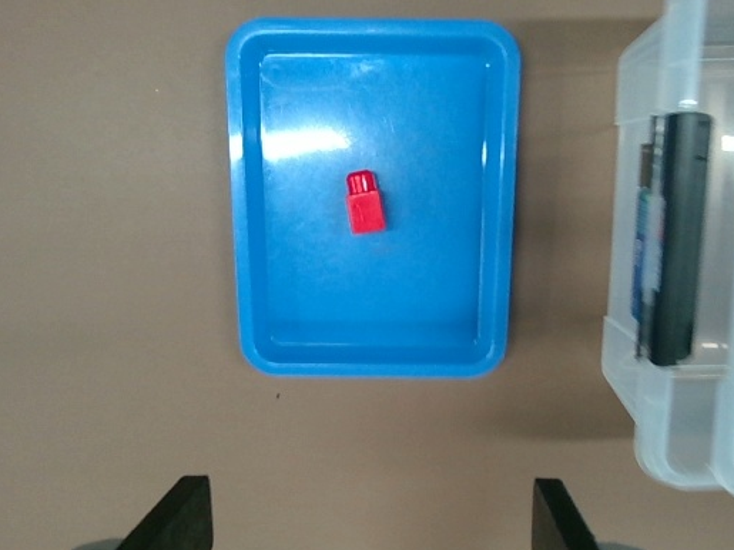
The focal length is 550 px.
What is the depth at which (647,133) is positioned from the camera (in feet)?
1.457

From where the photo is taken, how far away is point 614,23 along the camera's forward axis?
509 mm

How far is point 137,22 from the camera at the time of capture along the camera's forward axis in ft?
1.762

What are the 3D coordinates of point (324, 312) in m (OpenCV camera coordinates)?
(-0.043, 0.039, 0.572)

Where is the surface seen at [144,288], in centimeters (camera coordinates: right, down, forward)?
(-22.6, 1.5, 58.0)

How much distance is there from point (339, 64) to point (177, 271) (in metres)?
0.259

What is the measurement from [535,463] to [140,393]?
0.434 m

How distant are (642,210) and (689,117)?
0.257 feet

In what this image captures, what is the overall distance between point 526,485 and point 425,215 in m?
0.318

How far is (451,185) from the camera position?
54.3 centimetres

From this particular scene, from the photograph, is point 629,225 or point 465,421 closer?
point 629,225

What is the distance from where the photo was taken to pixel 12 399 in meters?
0.609

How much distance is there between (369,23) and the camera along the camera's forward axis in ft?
1.637

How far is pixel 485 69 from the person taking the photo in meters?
0.521

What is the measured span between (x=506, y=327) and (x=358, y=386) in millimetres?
168

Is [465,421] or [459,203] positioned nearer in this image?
[459,203]

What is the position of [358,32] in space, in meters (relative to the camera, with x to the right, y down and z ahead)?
(-0.007, -0.214, 0.499)

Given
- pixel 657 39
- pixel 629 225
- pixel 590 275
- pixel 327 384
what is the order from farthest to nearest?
pixel 327 384
pixel 590 275
pixel 629 225
pixel 657 39

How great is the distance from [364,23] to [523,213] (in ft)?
0.752

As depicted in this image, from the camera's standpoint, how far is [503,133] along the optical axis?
19.96 inches

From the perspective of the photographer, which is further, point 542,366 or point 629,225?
point 542,366

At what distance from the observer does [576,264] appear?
1.798 ft

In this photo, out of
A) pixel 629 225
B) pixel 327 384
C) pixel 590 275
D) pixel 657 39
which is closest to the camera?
pixel 657 39
